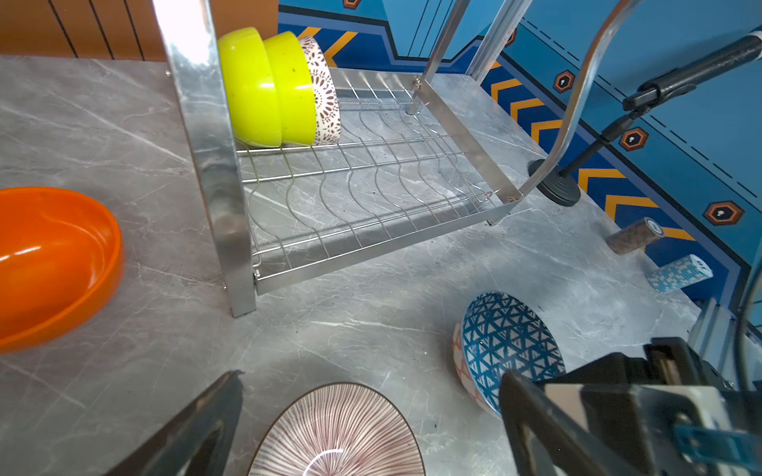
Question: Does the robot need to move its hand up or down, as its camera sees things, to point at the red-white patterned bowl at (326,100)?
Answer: up

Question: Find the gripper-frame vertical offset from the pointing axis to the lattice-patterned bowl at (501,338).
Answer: 141 mm down

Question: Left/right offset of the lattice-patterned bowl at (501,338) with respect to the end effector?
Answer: 142 mm right

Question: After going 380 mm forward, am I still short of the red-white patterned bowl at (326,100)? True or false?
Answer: false

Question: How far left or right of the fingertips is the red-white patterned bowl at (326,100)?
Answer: 49 mm left

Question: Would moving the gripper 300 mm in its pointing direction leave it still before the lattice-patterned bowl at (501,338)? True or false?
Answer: false

